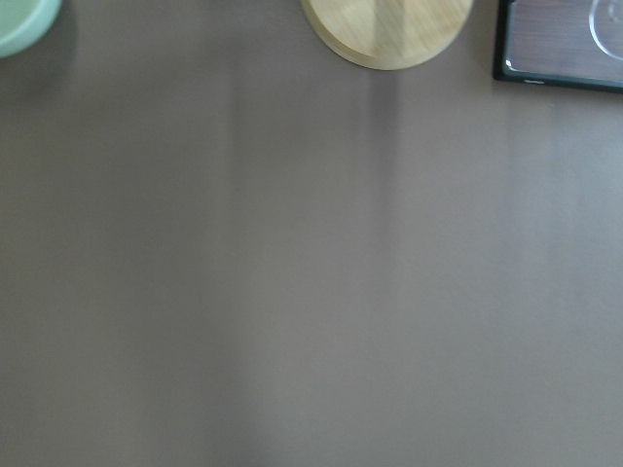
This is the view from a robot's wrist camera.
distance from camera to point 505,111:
39.2 cm.
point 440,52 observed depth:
38.6 cm.
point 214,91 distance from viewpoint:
37.3 cm.
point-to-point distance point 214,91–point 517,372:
35.7 cm.
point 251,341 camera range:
38.0 cm.
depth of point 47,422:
36.9 cm.
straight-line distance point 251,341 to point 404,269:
14.4 cm.
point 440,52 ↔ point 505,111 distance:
7.7 cm.
